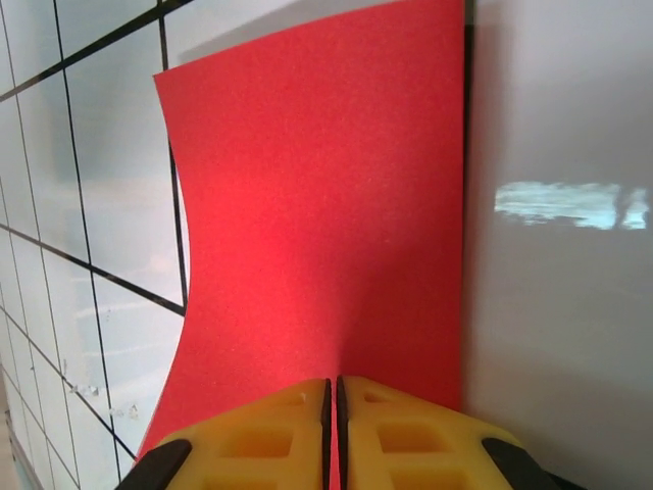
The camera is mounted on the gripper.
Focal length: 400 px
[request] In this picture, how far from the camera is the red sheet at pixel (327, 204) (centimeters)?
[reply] 8.5 cm
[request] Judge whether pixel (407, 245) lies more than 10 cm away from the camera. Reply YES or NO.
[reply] NO
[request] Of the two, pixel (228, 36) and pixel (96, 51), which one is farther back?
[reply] Pixel (96, 51)
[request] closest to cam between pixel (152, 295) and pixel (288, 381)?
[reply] Pixel (288, 381)
